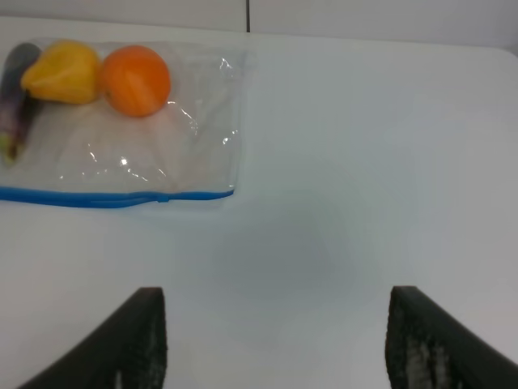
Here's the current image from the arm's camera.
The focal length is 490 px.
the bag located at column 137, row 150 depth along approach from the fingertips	15.8in
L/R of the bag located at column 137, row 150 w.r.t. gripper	Left
